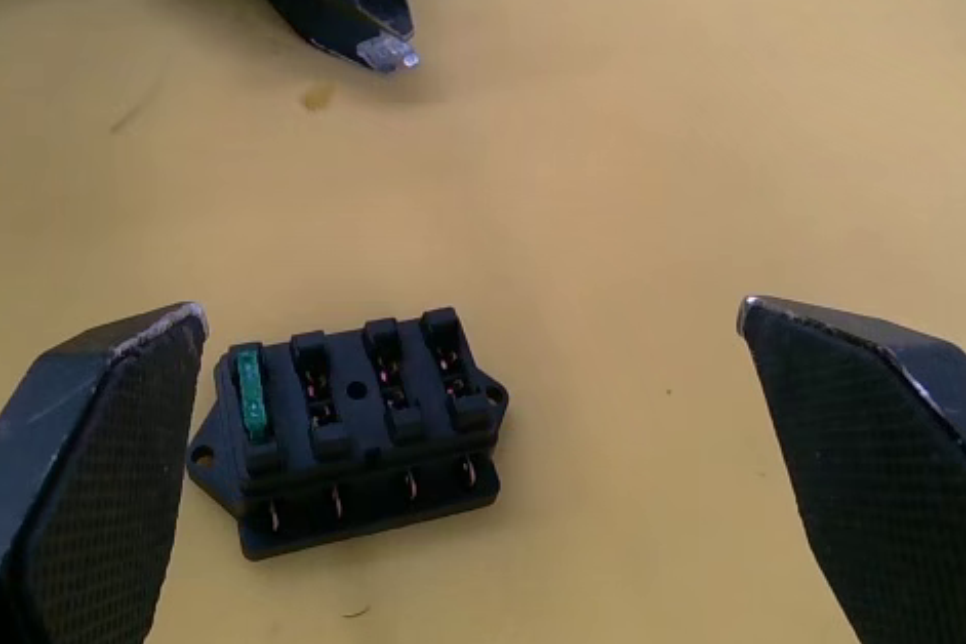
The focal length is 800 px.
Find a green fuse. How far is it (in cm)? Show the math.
Position in the image: (253, 409)
Endpoints: (245, 350), (259, 441)
Apparent size = √((259 − 245)² + (441 − 350)²) = 92 px
True size ≈ 2.1 cm
Distance = focal length × true size ÷ apparent size = 800 × 2.1 ÷ 92 = 18.3 cm
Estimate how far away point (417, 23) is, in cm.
29.8
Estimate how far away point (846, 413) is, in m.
0.08
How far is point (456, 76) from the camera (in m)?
0.28
